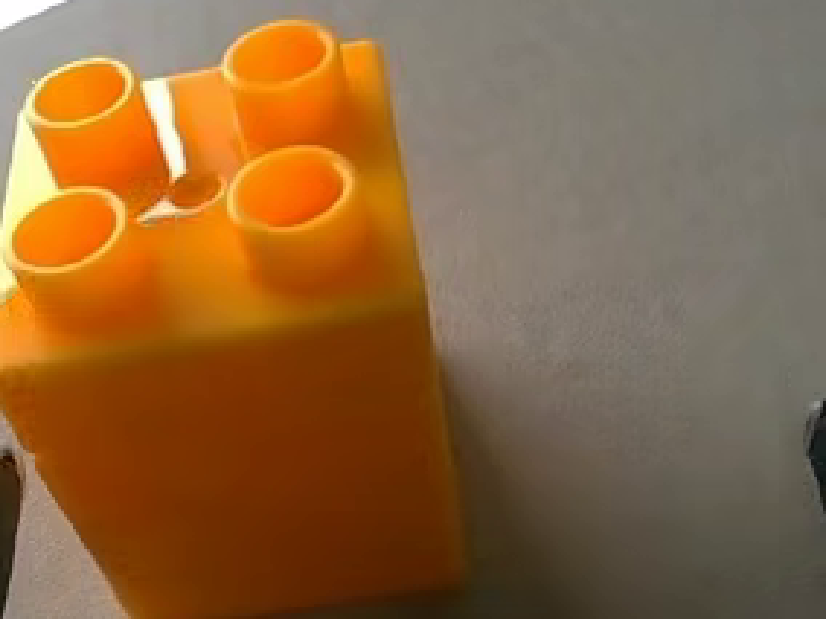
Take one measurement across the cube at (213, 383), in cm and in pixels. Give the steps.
Real span ≈ 4.9 cm
Edge pixels: (158, 78), (255, 616)
Apparent span = sqrt((255 - 158)^2 + (616 - 78)^2) = 547 px
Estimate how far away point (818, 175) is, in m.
0.127
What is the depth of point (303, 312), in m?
0.079
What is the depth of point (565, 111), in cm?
14.3
